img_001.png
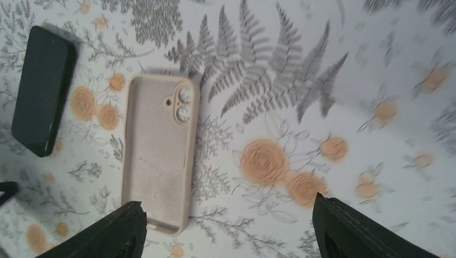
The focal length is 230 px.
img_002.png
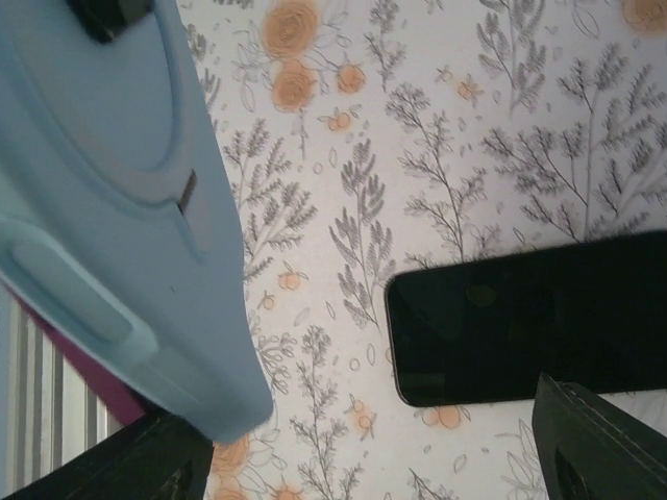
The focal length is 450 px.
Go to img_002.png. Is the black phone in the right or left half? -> right
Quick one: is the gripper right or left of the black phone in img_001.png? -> right
